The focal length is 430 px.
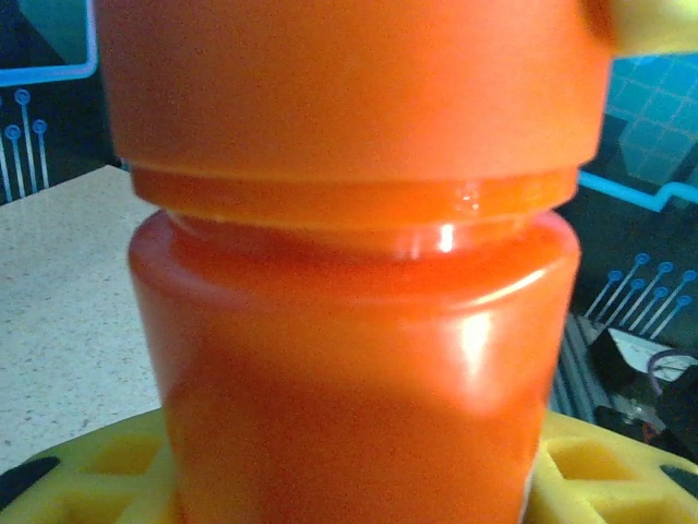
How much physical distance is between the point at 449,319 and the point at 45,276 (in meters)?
0.513

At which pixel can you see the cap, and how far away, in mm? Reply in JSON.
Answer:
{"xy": [349, 87], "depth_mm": 37}

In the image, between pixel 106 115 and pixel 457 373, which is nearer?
pixel 457 373

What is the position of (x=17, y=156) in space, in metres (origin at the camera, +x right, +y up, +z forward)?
(-0.406, 0.128, 0.515)

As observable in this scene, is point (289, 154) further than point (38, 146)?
No

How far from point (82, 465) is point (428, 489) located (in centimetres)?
4.9

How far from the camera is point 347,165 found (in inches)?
1.56

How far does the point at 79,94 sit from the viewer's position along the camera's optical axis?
0.570 metres

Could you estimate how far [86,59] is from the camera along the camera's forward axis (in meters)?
0.561

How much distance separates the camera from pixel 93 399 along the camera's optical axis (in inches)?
13.44

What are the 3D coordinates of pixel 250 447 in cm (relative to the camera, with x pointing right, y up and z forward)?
(-1.1, -2.1, 4.9)

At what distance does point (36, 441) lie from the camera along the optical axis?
0.994ft

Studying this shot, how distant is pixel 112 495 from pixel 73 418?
337 millimetres

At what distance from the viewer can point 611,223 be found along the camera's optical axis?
0.612 meters

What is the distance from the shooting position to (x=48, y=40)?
1.639 ft

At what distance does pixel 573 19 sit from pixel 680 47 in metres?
0.012

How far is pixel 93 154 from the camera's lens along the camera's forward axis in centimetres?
63.6

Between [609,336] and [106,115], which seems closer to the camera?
[609,336]
